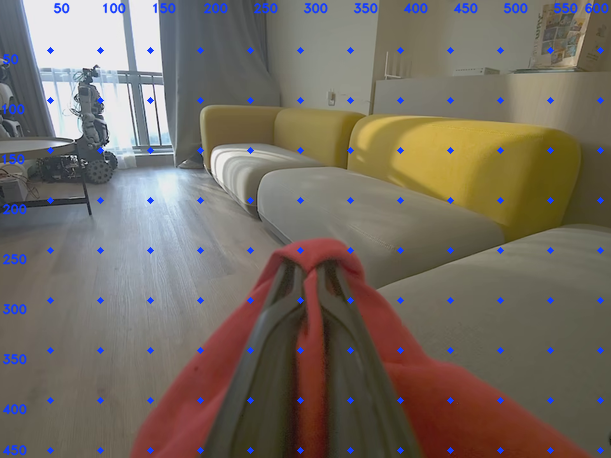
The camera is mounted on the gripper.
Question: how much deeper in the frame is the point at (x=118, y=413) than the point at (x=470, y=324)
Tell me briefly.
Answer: About 0.233 metres.

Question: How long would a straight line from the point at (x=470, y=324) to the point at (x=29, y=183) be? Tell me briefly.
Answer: About 3.411 metres.

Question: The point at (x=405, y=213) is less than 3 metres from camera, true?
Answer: yes

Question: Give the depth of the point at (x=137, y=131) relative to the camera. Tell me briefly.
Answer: Roughly 3.370 metres.

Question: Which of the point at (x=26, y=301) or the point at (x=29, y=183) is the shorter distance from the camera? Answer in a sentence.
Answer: The point at (x=26, y=301) is in front.

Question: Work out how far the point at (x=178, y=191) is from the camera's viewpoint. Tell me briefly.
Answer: Somewhere near 2.535 metres.

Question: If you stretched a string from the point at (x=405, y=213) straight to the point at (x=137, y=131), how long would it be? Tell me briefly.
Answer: About 3.322 metres, straight-line.

